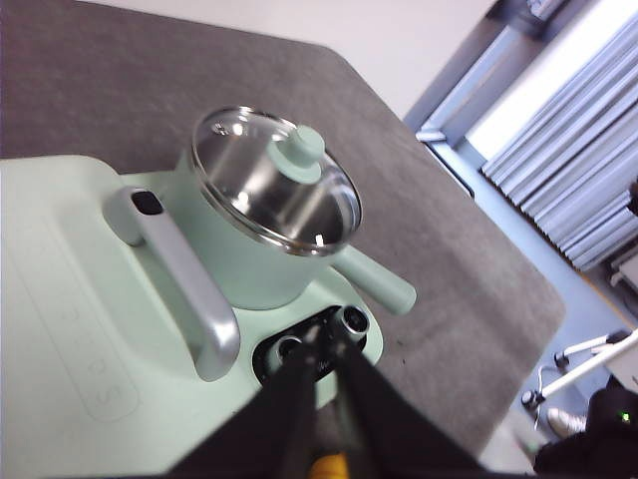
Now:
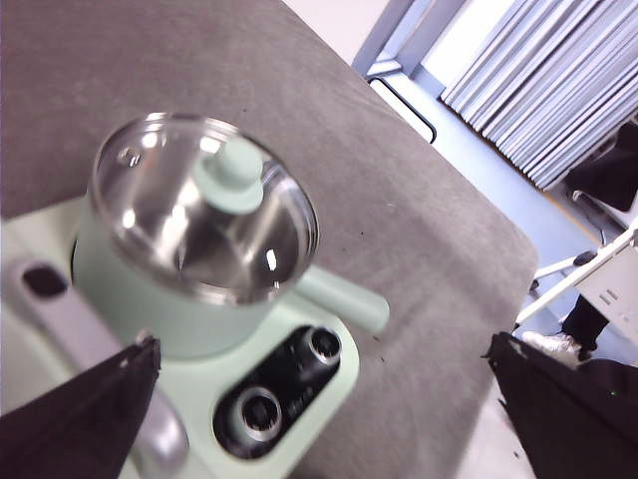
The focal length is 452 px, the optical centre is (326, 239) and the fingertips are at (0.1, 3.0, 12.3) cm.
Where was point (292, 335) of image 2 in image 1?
[326, 310]
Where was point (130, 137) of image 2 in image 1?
[222, 119]
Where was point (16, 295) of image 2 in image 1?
[124, 211]
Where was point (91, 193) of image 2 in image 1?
[189, 151]
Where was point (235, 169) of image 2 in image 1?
[304, 145]
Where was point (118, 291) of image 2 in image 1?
[197, 232]
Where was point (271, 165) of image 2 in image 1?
[328, 159]
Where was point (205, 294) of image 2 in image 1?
[268, 237]
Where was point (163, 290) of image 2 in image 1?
[236, 230]
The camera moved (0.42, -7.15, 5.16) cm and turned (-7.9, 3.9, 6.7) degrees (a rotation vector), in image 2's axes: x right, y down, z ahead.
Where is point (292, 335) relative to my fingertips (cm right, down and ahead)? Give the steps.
Match in image 1: (326, 310)
Lens distortion: small
Without the rotation = (326, 310) rotated by (7.9, -3.9, -6.7) degrees = (300, 249)
Shift in y = 249 - 335 = -86 px
Pixels from centre = 249 - 239 = 10 px
Depth = (focal length * move down - pixels from centre * move ahead) / shift = (452 * (-7.15) - 10 * 5.16) / (-86) = (-3231.8 - 51.6) / (-86) = -3283.4 / (-86) = 38.2 cm
Right of the camera = (x - centre x) * depth / focal length = (292 - 326) * 38.2 / 452 = -2.9 cm
Down from the camera = (y - centre y) * depth / focal length = (335 - 239) * 38.2 / 452 = 8.1 cm
Offset = (right, down, depth) - fingertips = (-2.9, 8.1, 38.2) - (0.1, 3.0, 12.3) = (-3.0, 5.1, 25.9) cm
Between the fingers? no
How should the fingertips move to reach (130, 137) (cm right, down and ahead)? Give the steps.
Match in image 1: (222, 119)
Lens distortion: small
Without the rotation = (222, 119) rotated by (7.9, -3.9, -6.7) degrees = (165, 62)
Shift in y = 62 - 137 = -75 px
Pixels from centre = 62 - 239 = -177 px
Depth = (focal length * move down - pixels from centre * move ahead) / shift = (452 * (-7.15) - (-177) * 5.16) / (-75) = (-3231.8 - (-913.32)) / (-75) = -2318.48 / (-75) = 30.9 cm
Right of the camera = (x - centre x) * depth / focal length = (130 - 326) * 30.9 / 452 = -13.4 cm
Down from the camera = (y - centre y) * depth / focal length = (137 - 239) * 30.9 / 452 = -7.0 cm
Offset = (right, down, depth) - fingertips = (-13.4, -7.0, 30.9) - (0.1, 3.0, 12.3) = (-13.5, -10.0, 18.6) cm
Between the fingers? no
